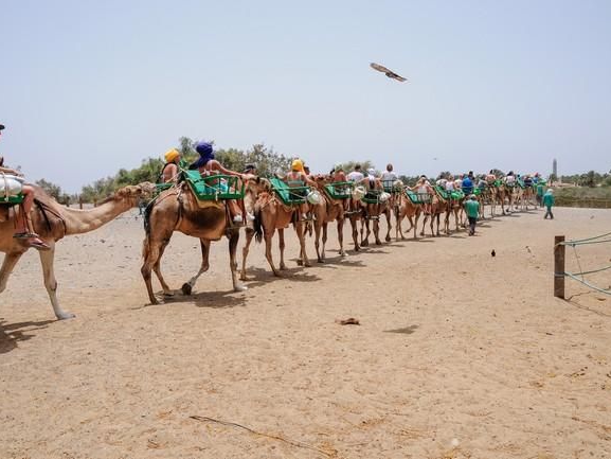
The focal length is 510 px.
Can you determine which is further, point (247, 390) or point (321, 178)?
point (321, 178)

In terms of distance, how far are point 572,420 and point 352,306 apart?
14.1ft

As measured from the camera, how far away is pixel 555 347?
6.27m

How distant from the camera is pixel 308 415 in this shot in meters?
4.36

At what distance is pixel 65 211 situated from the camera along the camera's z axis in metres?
7.83

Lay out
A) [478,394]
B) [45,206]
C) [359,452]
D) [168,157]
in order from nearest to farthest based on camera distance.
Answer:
[359,452] → [478,394] → [45,206] → [168,157]

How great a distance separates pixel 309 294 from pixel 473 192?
18410 mm

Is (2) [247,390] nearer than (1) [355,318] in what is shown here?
Yes

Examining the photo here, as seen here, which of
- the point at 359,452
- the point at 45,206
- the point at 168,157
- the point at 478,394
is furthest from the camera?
the point at 168,157

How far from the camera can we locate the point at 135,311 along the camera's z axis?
26.3 ft

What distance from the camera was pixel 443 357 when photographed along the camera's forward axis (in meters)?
5.83

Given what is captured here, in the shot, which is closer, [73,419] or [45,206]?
[73,419]

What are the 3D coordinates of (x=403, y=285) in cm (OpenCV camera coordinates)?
(194, 111, 1012)

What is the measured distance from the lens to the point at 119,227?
90.0 feet

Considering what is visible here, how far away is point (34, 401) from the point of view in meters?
4.74

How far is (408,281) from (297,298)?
2737 millimetres

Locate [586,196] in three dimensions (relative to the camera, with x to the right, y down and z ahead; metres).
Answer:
(24.45, -2.86, 45.26)

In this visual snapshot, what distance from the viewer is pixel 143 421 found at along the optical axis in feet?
14.0

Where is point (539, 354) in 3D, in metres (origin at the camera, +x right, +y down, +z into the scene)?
(2.70, 1.45, 5.99)

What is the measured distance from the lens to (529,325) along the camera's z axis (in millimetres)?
7172

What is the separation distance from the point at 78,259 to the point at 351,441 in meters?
12.6

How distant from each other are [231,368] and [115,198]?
13.7 ft

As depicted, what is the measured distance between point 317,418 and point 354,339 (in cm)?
226
